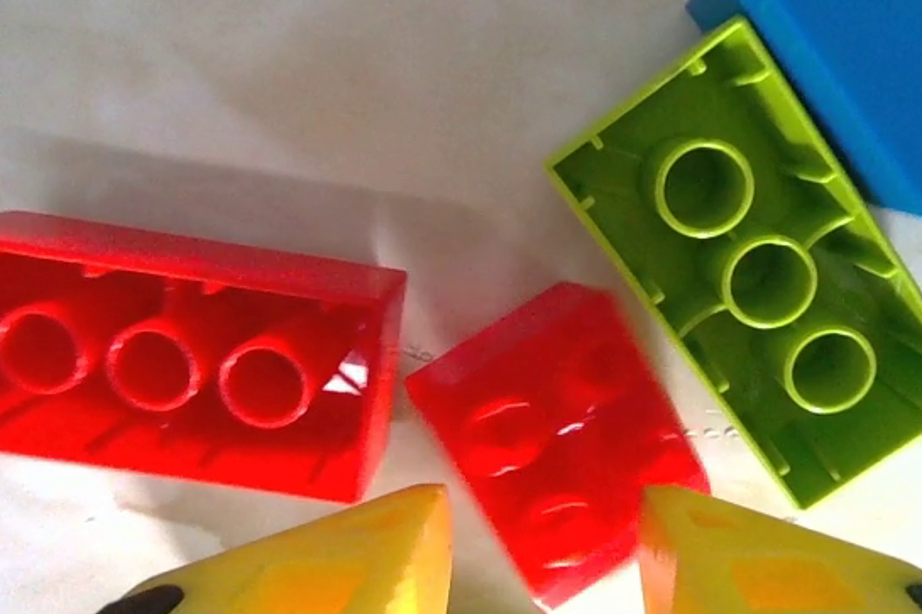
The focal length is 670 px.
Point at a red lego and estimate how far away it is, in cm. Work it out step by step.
Pixel: (550, 411)
Edges: (475, 495), (657, 383)
Size in pixels = sqrt((657 - 475)^2 + (495 - 383)^2) = 214 px
Actual size: about 3.3 cm
Distance = focal length * actual size / size in pixels = 670 * 3.3 / 214 = 10.3 cm
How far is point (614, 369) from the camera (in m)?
0.10
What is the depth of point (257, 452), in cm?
10.1
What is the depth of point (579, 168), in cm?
9.8
